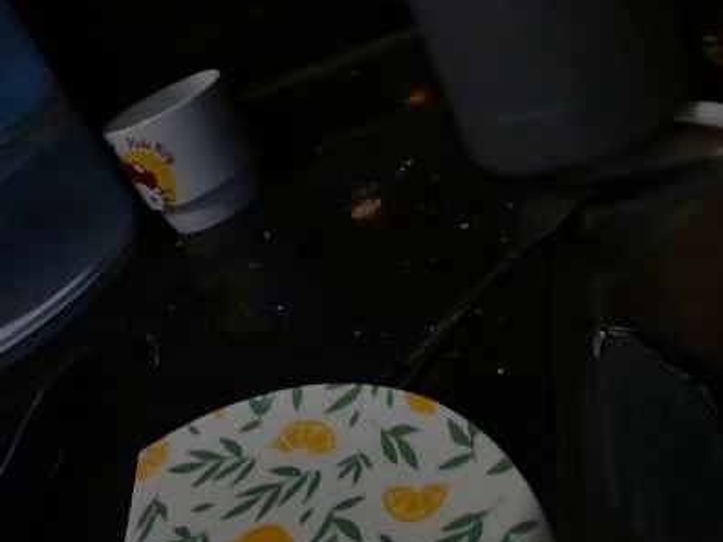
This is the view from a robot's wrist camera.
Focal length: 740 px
The depth of the spot at x=129, y=288 is 458 millimeters.
From the camera's viewpoint, the closer of the spot at x=542, y=147 and the spot at x=628, y=438 is the spot at x=628, y=438.
In the depth comparison of the spot at x=692, y=392 and the spot at x=491, y=429, the closer one is the spot at x=692, y=392.
By my estimate, the spot at x=114, y=462 is 89 millimeters from the camera.
The range from the camera to the spot at x=506, y=17 is 320 millimeters.
